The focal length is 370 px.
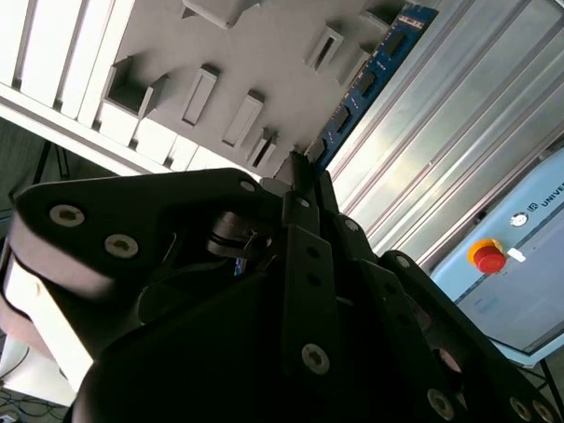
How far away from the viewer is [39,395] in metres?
1.790

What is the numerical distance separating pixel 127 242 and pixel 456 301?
0.449 metres

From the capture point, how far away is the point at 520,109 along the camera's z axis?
1.154 feet

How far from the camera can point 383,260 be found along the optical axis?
0.126 meters

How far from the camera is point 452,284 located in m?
0.426

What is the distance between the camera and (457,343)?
4.02 inches

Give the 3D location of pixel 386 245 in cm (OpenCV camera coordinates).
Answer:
(12.4, 4.1, 44.2)

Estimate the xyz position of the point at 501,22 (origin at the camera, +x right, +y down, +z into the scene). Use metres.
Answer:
(0.187, -0.161, 0.311)

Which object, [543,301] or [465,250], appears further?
[543,301]

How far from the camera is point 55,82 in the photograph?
1.138 feet

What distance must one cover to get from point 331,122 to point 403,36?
0.043m

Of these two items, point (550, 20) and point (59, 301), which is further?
point (550, 20)

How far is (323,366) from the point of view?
67 mm

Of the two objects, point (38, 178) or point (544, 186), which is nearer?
point (544, 186)

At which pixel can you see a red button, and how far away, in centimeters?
(487, 256), 38.2 centimeters

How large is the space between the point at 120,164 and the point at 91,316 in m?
0.357

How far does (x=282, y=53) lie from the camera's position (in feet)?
1.059

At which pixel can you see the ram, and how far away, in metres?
(378, 75), 0.143 metres

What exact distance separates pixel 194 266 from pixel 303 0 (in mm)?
278
